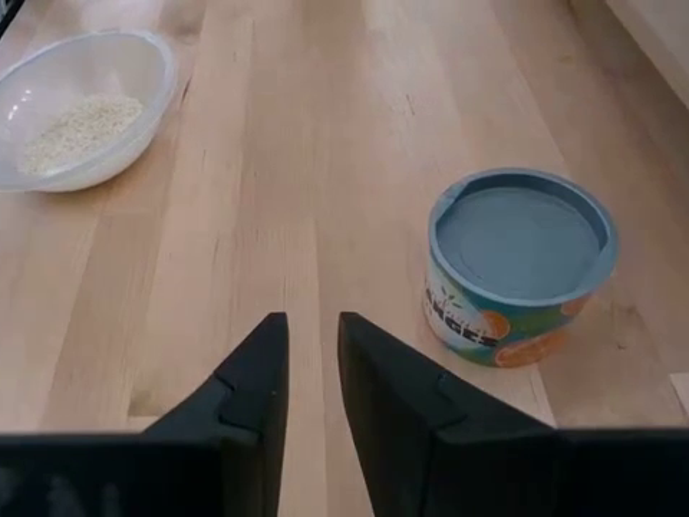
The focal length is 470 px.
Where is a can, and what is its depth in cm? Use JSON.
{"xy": [521, 231], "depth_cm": 18.4}
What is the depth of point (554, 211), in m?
0.184
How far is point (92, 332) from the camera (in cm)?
25.5
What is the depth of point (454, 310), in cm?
18.5
